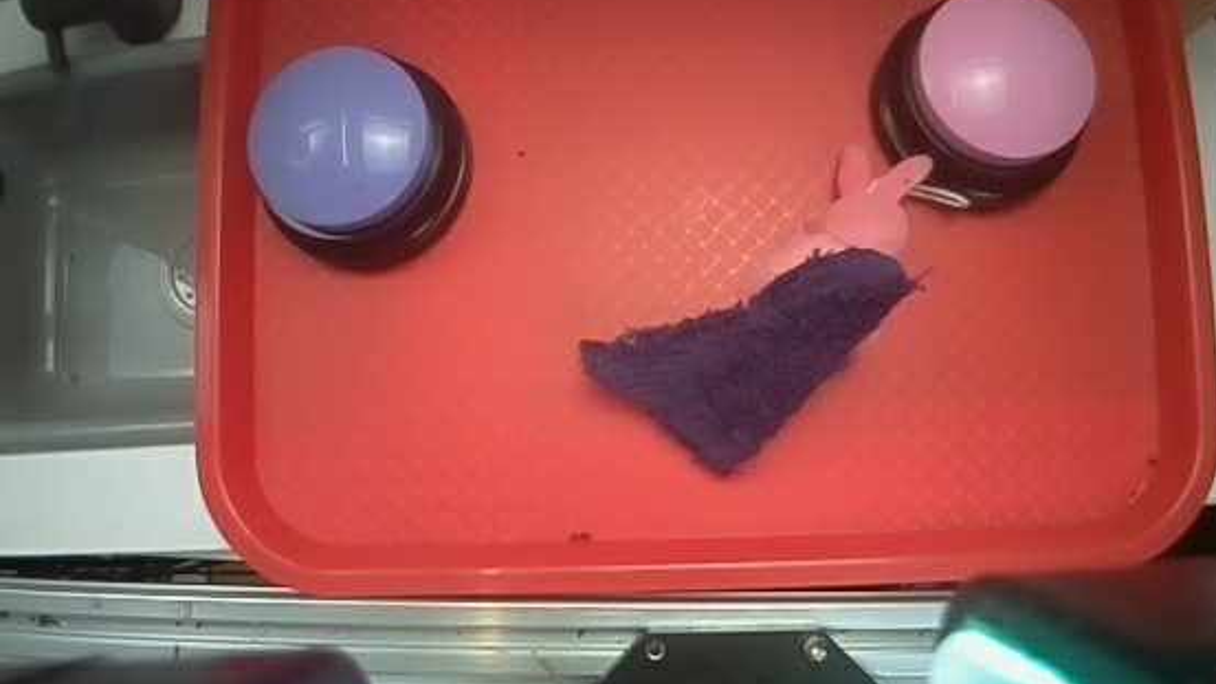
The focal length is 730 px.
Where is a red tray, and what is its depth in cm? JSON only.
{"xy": [660, 491], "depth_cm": 29.6}
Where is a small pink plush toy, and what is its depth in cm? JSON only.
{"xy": [869, 201], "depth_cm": 29.0}
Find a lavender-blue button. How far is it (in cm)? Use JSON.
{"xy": [341, 135], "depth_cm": 26.5}
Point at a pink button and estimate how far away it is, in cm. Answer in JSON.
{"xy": [1006, 78], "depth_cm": 27.3}
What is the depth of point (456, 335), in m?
0.30
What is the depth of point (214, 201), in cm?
28.6
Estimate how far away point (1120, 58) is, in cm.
30.8
